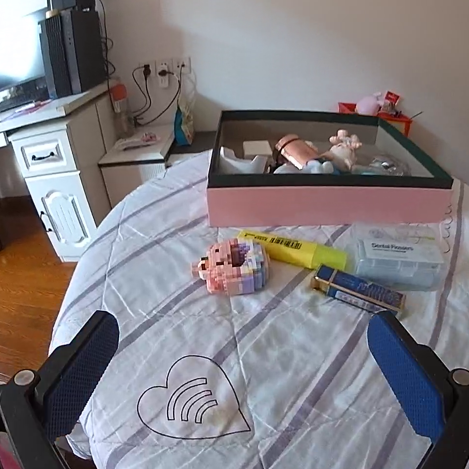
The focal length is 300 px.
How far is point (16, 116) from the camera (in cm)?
89.6
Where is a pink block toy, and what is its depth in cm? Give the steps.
Location: (230, 268)
Edges: (193, 266), (269, 266)
Size in the image = 269 - 193 = 76 px
Real size ≈ 6.3 cm
Depth = focal length × real size / size in the image = 300 × 6.3 / 76 = 24.9 cm
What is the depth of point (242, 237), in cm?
28.2
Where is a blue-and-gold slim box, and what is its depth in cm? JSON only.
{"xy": [360, 293], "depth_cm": 21.9}
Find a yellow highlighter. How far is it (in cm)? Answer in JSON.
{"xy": [291, 247], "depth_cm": 26.3}
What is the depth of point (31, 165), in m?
0.968
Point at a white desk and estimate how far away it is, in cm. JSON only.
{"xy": [18, 124], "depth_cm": 87.0}
